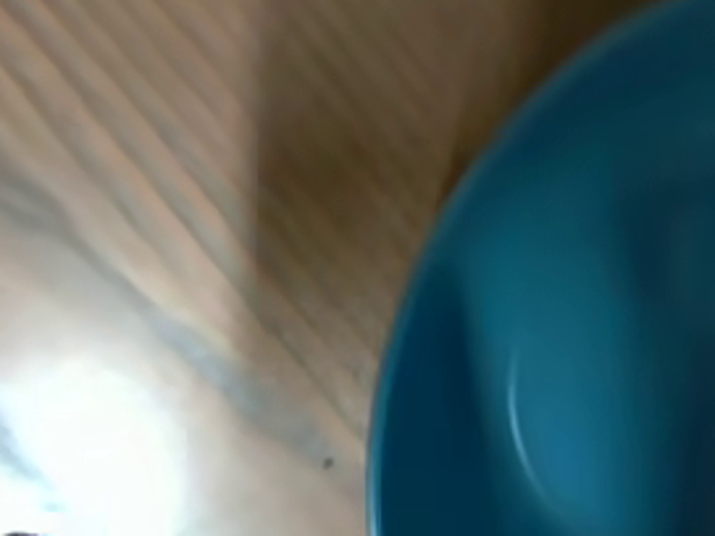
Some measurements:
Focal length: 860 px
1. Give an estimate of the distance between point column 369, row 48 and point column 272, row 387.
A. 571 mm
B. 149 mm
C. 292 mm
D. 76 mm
D
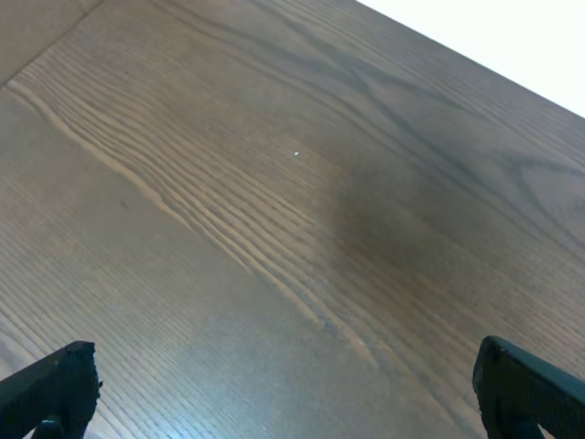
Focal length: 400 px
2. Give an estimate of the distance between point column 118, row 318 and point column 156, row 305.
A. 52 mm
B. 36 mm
B
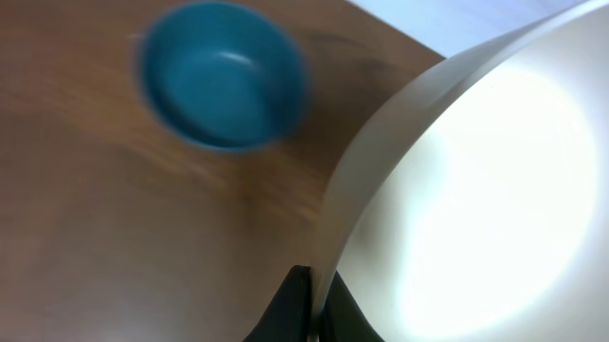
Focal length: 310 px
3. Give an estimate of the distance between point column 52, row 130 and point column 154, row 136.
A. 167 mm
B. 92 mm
B
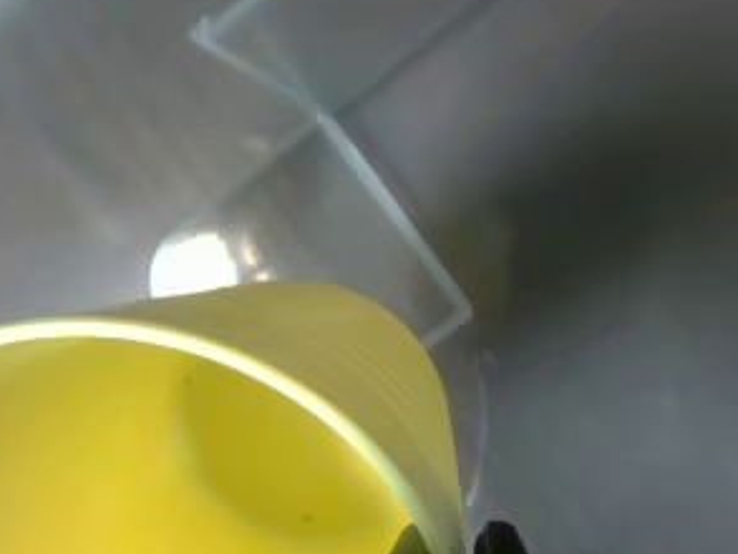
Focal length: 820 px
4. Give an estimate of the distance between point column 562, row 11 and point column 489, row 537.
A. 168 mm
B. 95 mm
A
